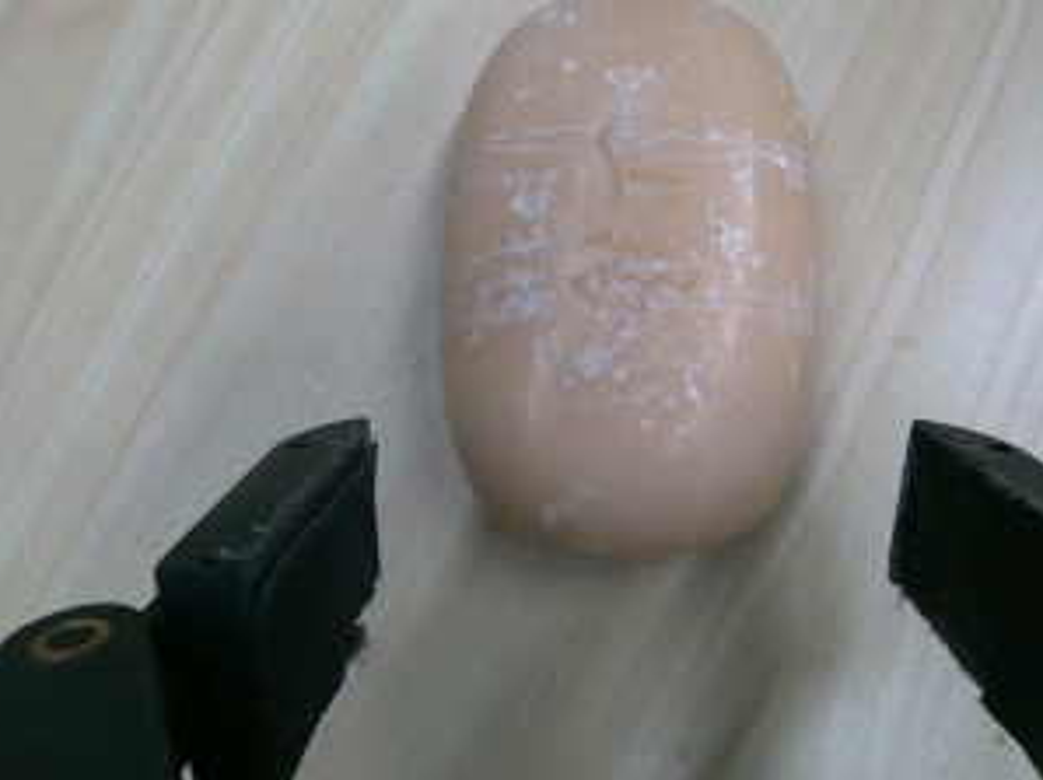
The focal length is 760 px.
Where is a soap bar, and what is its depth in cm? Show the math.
Pixel: (628, 260)
Opposite edges: (442, 279), (813, 279)
Span in the image = 813 − 442 = 371 px
Real span ≈ 5.5 cm
Depth = focal length × real span ÷ span in the image = 760 × 5.5 ÷ 371 = 11.3 cm
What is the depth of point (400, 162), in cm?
14.0
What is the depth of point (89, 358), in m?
0.14
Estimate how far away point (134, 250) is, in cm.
13.9
